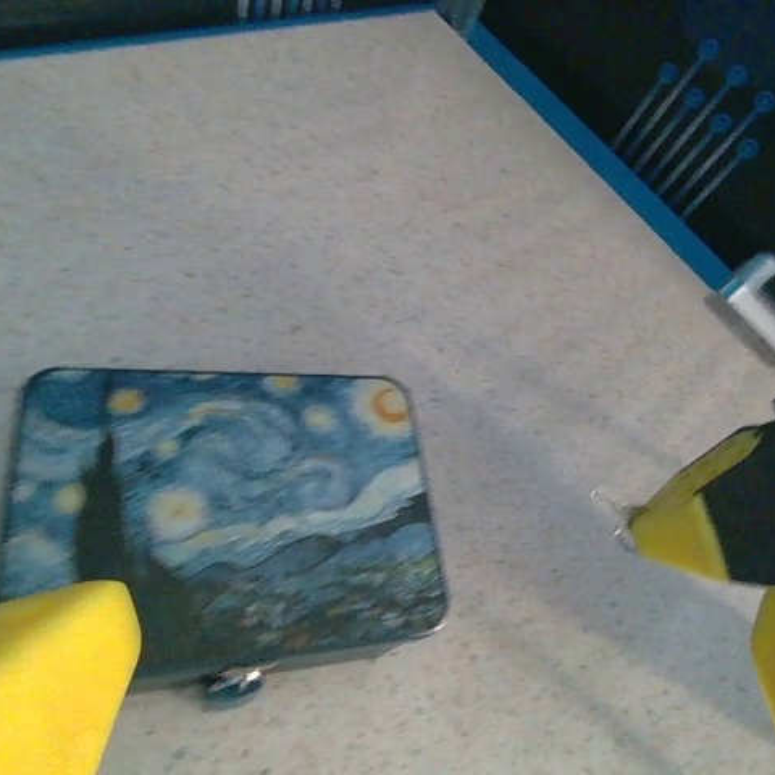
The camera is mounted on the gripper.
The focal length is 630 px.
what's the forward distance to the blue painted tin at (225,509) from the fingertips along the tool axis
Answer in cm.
14.2
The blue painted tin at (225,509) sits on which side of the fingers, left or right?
left
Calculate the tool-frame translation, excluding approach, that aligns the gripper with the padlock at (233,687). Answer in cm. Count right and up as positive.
(-8.9, -16.2)
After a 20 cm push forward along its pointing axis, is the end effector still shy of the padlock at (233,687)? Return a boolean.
false
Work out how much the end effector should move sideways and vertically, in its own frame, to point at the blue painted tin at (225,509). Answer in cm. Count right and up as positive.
(-9.2, -9.3)
